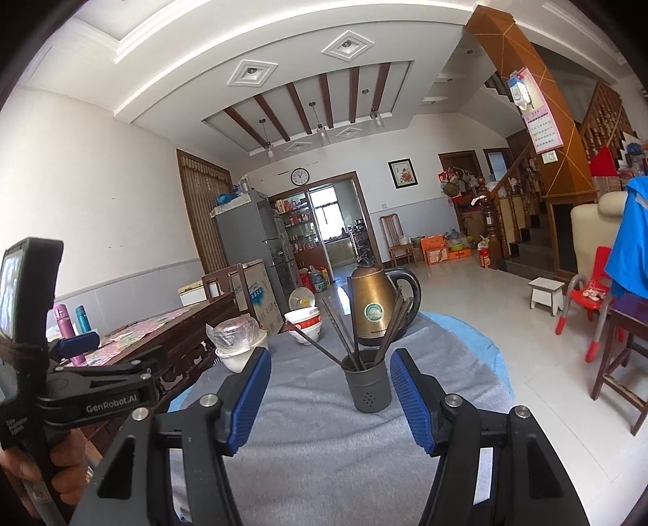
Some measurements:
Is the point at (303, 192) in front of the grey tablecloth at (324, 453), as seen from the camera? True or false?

False.

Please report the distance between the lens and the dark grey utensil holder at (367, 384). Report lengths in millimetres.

401 millimetres.

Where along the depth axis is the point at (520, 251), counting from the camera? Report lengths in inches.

93.8 inches.

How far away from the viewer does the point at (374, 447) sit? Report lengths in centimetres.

32.9 centimetres.

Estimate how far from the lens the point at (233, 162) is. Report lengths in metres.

3.891 metres.

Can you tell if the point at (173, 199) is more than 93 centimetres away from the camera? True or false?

True.

